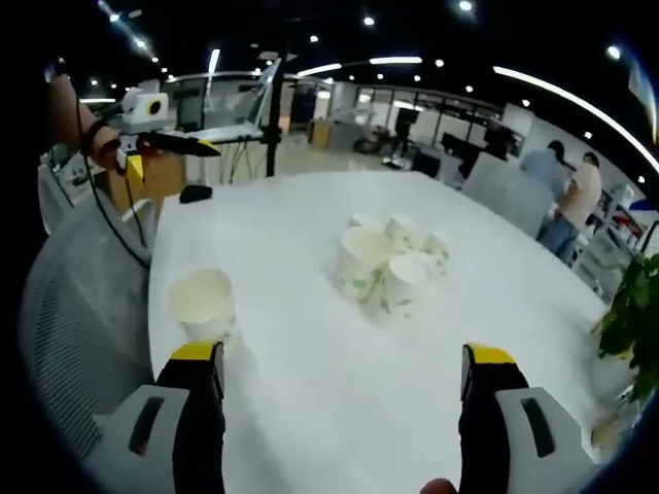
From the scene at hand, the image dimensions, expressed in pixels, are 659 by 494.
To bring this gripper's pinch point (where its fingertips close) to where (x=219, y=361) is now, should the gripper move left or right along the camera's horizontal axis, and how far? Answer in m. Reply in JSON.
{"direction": "left", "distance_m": 0.075}

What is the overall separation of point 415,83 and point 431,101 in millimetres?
643

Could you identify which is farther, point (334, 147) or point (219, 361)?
point (334, 147)

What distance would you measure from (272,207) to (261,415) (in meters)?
0.45

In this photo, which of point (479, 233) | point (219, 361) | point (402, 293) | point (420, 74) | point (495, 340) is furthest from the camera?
point (420, 74)

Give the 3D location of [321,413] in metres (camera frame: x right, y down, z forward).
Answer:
(-0.018, 0.160, 0.171)

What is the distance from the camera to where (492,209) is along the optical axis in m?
0.87

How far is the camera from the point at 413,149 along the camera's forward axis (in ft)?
14.57

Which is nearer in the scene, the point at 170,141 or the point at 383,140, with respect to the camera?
the point at 170,141

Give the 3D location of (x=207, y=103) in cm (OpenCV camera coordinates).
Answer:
(-334.5, -369.9, 379.4)

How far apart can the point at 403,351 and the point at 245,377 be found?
0.19 metres

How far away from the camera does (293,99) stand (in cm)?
468.5

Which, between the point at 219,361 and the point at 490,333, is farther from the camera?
the point at 490,333

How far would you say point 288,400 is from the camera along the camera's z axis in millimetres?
176

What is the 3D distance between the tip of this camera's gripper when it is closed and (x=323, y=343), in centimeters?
13.1

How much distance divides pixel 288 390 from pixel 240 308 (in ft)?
0.42

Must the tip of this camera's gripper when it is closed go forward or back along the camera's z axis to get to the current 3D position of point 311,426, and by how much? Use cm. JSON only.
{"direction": "forward", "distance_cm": 3.0}

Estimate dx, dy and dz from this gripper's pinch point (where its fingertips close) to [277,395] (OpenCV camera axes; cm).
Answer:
(-7.5, 9.1, 5.1)

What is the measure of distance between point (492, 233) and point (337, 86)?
600.5 cm

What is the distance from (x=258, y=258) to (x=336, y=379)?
0.23 metres

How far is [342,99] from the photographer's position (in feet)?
16.05

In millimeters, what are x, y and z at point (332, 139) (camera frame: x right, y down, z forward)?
(-193, -2537, 4546)

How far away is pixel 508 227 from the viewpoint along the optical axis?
741 mm

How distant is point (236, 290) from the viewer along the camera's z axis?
282 millimetres

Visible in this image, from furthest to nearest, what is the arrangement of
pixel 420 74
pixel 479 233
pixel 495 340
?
pixel 420 74, pixel 479 233, pixel 495 340

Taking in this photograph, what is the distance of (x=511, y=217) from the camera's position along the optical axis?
31.70 inches

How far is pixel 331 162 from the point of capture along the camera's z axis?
394.3cm
